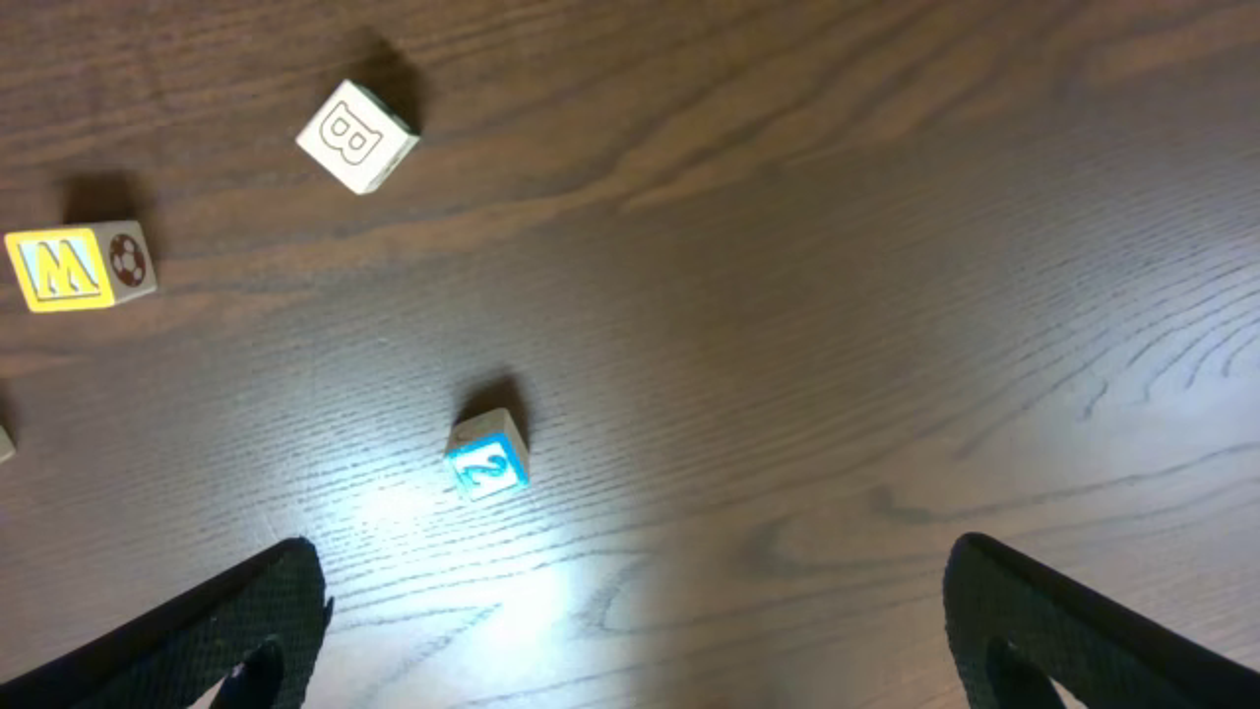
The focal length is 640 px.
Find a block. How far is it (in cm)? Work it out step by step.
Pixel: (357, 138)
Endpoints: (330, 169), (385, 105)
Size in pixels = sqrt((385 - 330)^2 + (169 - 105)^2) = 84 px
Physical size ≈ 3.2 cm
Distance = focal length * physical size / size in pixels = 640 * 3.2 / 84 = 24.4 cm
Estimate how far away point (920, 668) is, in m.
0.392
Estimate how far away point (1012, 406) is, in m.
0.348
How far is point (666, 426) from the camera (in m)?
0.322
